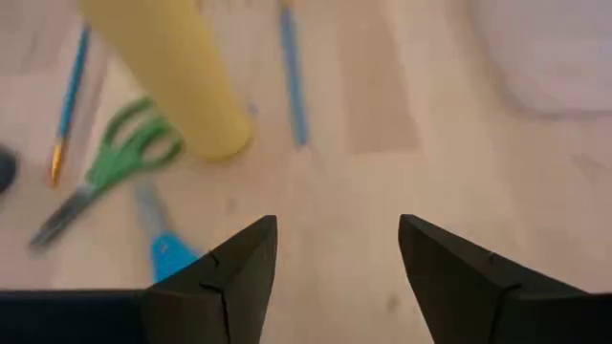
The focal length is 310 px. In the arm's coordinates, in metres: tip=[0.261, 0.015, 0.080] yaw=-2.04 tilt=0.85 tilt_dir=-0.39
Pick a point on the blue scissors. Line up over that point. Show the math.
Blue scissors: pixel (168, 253)
Spot straight below the gripper: (337, 268)
Gap right in the picture ≈ -0.102 m
Gap up in the picture ≈ 0.009 m
Picture right, in the arm's axes = (cos(yaw), sin(yaw)) = (cos(-2.04), sin(-2.04)) = (-0.452, -0.892)
Picture up, in the arm's axes = (-sin(yaw), cos(yaw)) = (0.892, -0.452)
Move = gap right * picture right + gap up * picture up = -0.102 * (-0.452, -0.892) + 0.009 * (0.892, -0.452) = (0.054, 0.087) m
New position = tip + move = (0.261, 0.015) + (0.054, 0.087) = (0.315, 0.102) m
Length of the move = sqrt(0.054^2 + 0.087^2) = 0.102 m
Already lined up (within 0.02 m)? 0.102 >= 0.02, so no
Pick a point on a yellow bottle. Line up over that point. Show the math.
Yellow bottle: pixel (172, 86)
Spot straight below the gripper: (337, 268)
Gap right in the picture ≈ -0.077 m
Gap up in the picture ≈ 0.073 m
Picture right, in the arm's axes = (cos(yaw), sin(yaw)) = (cos(-2.04), sin(-2.04)) = (-0.452, -0.892)
Picture up, in the arm's axes = (-sin(yaw), cos(yaw)) = (0.892, -0.452)
Move = gap right * picture right + gap up * picture up = -0.077 * (-0.452, -0.892) + 0.073 * (0.892, -0.452) = (0.100, 0.036) m
New position = tip + move = (0.261, 0.015) + (0.100, 0.036) = (0.361, 0.051) m
Length of the move = sqrt(0.100^2 + 0.036^2) = 0.106 m
Already lined up (within 0.02 m)? 0.106 >= 0.02, so no
